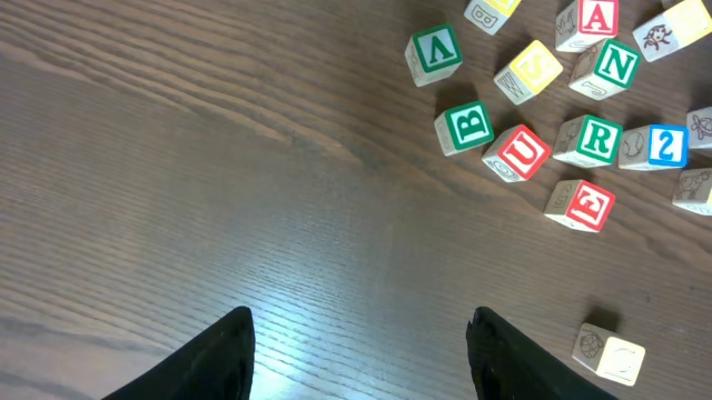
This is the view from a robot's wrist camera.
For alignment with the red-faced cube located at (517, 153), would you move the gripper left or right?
right

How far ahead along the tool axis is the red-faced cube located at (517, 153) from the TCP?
about 0.176 m

